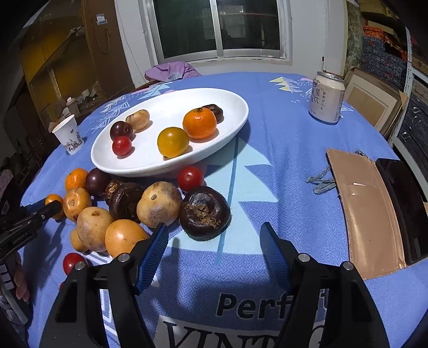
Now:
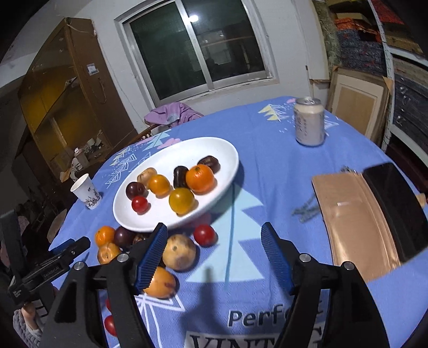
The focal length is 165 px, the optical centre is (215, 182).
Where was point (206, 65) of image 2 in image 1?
[220, 33]
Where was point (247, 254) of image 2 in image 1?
[249, 219]
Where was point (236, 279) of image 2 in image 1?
[233, 250]
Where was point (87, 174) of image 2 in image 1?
[72, 116]
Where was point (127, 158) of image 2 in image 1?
[119, 105]
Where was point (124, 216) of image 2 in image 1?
[101, 157]
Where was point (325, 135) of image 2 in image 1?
[340, 116]
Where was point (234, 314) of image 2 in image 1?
[226, 300]
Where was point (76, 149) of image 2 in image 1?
[69, 98]
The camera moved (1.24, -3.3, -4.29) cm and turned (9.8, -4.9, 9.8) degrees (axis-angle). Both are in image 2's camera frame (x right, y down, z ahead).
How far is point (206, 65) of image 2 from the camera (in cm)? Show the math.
Match in image 1: (220, 33)
Lens distortion: too large to triangulate
Estimated depth ≈ 116.4 cm
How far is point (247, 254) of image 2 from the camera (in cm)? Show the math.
Match in image 1: (249, 219)
Lens distortion: too large to triangulate
Estimated depth ≈ 17.4 cm
